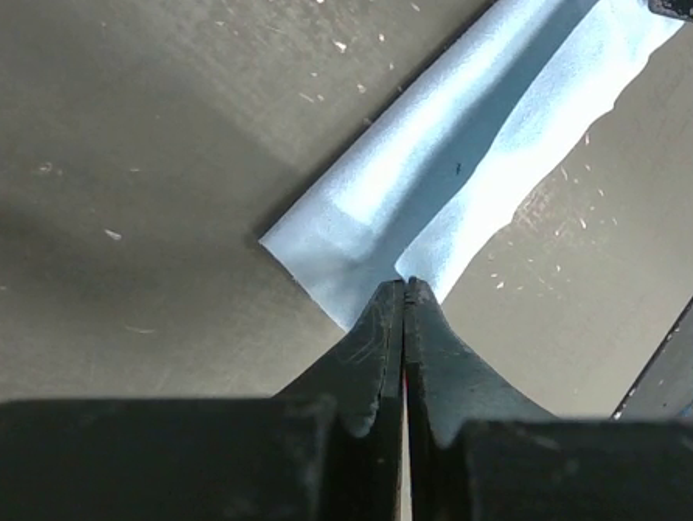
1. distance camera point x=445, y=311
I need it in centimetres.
19.5
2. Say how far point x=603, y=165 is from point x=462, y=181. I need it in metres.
0.080
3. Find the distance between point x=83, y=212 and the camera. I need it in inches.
4.9
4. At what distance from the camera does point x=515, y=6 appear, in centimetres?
15.3
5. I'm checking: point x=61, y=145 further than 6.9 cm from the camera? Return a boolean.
true
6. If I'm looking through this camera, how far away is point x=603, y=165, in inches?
8.2
